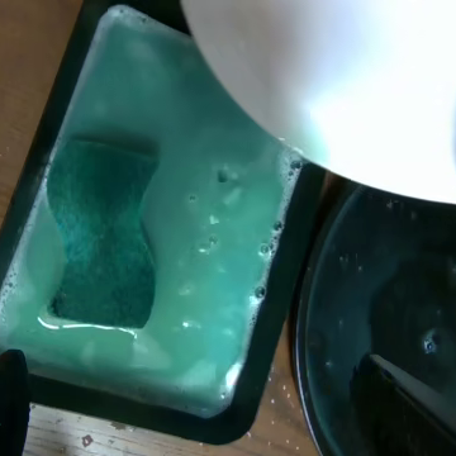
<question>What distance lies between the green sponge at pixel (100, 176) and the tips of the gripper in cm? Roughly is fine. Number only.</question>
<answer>18</answer>
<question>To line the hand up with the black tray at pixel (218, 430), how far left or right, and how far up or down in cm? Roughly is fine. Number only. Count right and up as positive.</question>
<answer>2, -17</answer>
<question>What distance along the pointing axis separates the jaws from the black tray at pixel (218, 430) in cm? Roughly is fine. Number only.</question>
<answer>12</answer>
